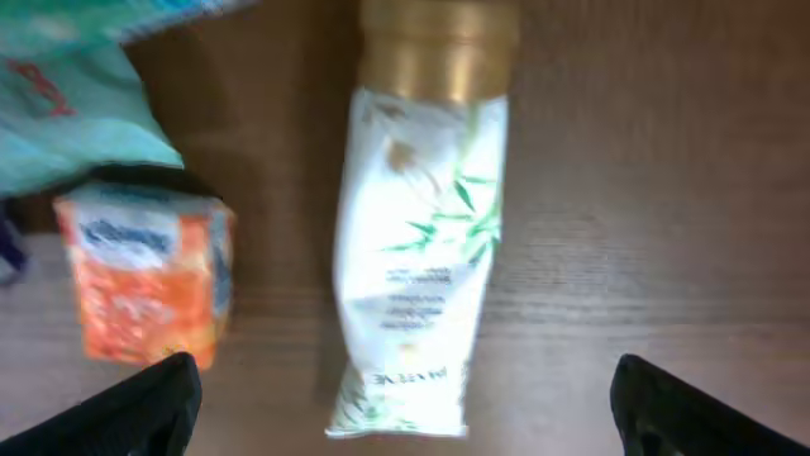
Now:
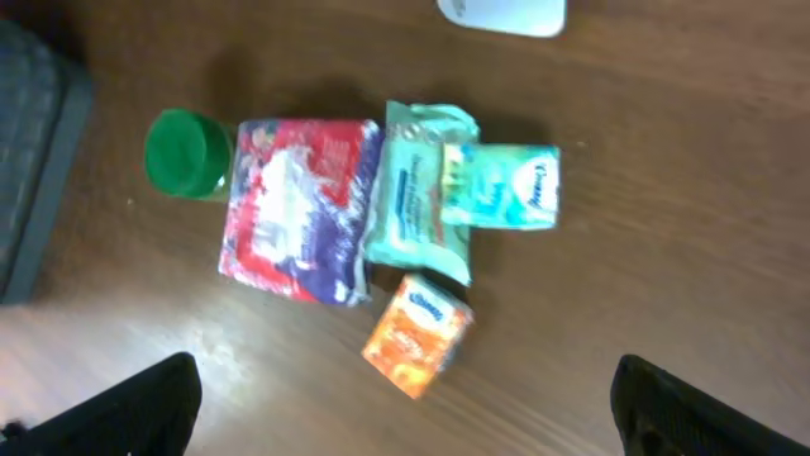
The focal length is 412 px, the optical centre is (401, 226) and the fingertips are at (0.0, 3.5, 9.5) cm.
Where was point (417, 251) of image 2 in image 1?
[37, 148]
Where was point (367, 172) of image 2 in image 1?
out of view
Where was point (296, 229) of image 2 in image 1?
out of view
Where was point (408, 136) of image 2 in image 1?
out of view
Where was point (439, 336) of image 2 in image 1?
[185, 272]
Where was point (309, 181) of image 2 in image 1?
out of view
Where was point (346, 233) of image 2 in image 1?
out of view
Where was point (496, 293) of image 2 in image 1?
[245, 150]
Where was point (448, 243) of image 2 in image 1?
[91, 105]
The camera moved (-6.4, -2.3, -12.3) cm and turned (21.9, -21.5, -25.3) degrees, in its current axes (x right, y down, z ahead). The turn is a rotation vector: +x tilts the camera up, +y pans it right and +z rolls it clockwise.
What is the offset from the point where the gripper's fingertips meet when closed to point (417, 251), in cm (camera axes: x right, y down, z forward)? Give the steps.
Match in image 1: (37, 148)
Lens distortion: small
Corrected for the turn = (37, 148) rotated by (-21.9, 21.5, 25.3) degrees = (278, 218)
Parallax in x = 278 - 417 = -139 px
Pixels from centre = 278 - 401 = -123 px
Depth = (focal length · move right - pixels from centre · move ahead) / parallax = (412 · (-6.4) - (-123) · (-12.3)) / (-139) = (-2636.8 - 1512.9) / (-139) = -4149.7 / (-139) = 29.9 cm
Right of the camera = (x - centre x) · depth / focal length = (417 - 401) · 29.9 / 412 = 1.2 cm
Down from the camera = (y - centre y) · depth / focal length = (251 - 226) · 29.9 / 412 = 1.8 cm
From the fingertips = (right, down, depth) - fingertips = (1.2, 1.8, 29.9) - (0.0, 3.5, 9.5) = (1.2, -1.7, 20.4) cm
If I closed now, would that point be between the fingertips? no
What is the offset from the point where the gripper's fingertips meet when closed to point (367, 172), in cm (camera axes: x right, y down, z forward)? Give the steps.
Match in image 1: out of view, so can't triangulate
Depth ≈ 28.5 cm
Right of the camera = (x - centre x) · depth / focal length = (367 - 401) · 28.5 / 412 = -2.4 cm
Down from the camera = (y - centre y) · depth / focal length = (172 - 226) · 28.5 / 412 = -3.7 cm
From the fingertips = (right, down, depth) - fingertips = (-2.4, -3.7, 28.5) - (0.0, 3.5, 9.5) = (-2.4, -7.2, 19.0) cm
If I closed now, would that point be between the fingertips? no
